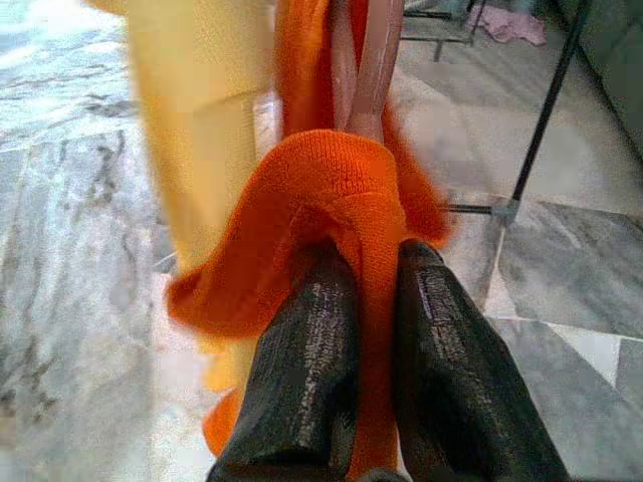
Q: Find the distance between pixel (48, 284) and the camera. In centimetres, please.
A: 81.2 centimetres
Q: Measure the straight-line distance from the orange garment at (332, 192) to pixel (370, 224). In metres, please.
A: 0.010 metres
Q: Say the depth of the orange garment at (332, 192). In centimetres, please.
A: 7.7 centimetres
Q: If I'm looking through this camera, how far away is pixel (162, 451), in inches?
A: 26.1 inches
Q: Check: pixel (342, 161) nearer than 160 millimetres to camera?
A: yes
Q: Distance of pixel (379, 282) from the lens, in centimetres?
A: 7.3 centimetres
